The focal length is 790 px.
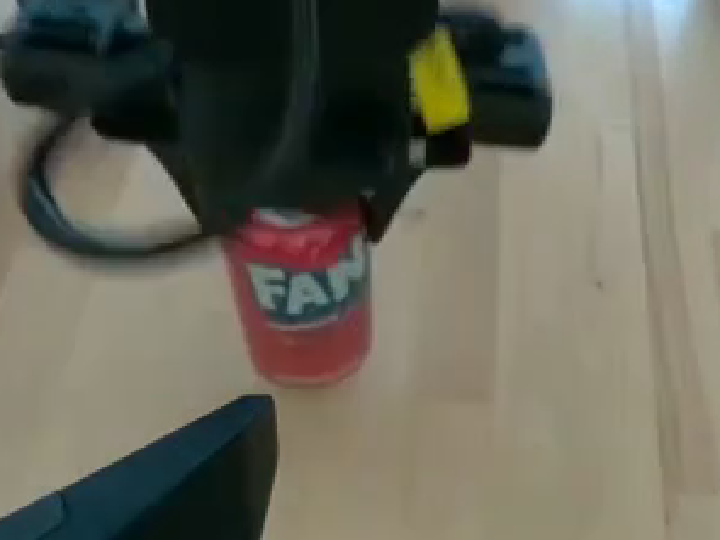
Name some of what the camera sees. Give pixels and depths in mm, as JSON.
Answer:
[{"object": "can", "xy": [310, 290], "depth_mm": 349}]

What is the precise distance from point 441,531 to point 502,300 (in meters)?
0.143

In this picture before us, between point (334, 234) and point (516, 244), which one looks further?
point (516, 244)

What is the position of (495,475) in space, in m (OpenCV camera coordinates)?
(0.072, 0.109, 0.411)

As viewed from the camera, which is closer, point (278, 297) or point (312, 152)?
point (312, 152)

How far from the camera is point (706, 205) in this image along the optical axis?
1.671 feet

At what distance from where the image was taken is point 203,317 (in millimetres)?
462

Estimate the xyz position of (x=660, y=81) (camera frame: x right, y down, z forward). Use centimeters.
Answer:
(22.6, -14.2, 57.1)

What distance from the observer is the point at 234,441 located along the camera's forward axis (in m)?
0.095

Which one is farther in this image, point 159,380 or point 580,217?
point 580,217

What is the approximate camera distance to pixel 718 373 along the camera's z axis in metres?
0.442

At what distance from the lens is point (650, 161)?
0.528 m

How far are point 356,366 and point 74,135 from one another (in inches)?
9.90

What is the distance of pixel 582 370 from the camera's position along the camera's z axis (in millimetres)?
443

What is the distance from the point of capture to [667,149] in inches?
21.02

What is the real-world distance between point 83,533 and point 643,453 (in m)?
0.398

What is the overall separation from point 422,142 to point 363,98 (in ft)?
0.241

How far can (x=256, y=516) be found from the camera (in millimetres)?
103
